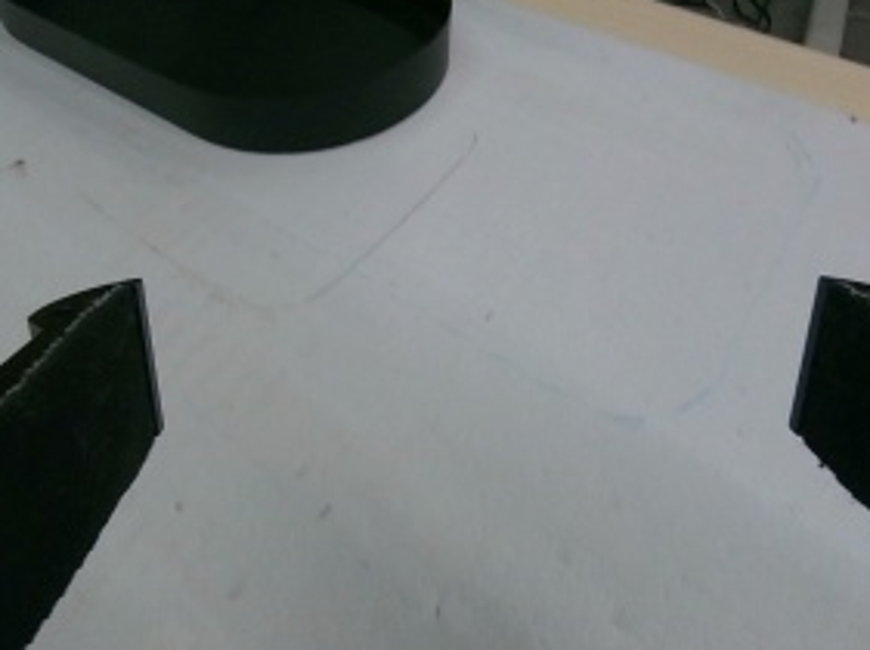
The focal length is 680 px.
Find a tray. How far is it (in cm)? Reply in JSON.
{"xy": [255, 20], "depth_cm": 37.5}
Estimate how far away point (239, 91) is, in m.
0.33
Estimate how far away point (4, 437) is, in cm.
6.1
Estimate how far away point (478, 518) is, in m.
0.20
